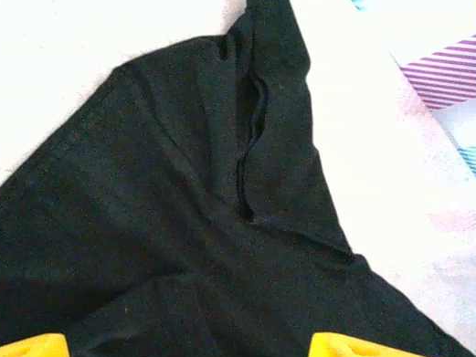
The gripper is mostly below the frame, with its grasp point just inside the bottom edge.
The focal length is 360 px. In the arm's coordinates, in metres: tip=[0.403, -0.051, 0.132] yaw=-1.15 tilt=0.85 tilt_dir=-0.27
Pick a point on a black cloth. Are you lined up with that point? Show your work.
Black cloth: at (167, 234)
Where the gripper would land if lowered vertically: (64, 318)
Gap right in the image ~ 0.059 m
Gap up in the image ~ 0.045 m
Image right, in the arm's axes = (cos(yaw), sin(yaw)) = (cos(-1.15), sin(-1.15)) = (0.408, -0.913)
Image up, in the arm's axes = (-sin(yaw), cos(yaw)) = (0.913, 0.408)
Move = gap right * image right + gap up * image up = 0.059 * (0.408, -0.913) + 0.045 * (0.913, 0.408) = (0.065, -0.036) m
New position = tip + move = (0.403, -0.051) + (0.065, -0.036) = (0.468, -0.087) m
Length of the move = sqrt(0.065**2 + (-0.036)**2) = 0.074 m
Lined up (within 0.02 m)? 0.074 >= 0.02, so no
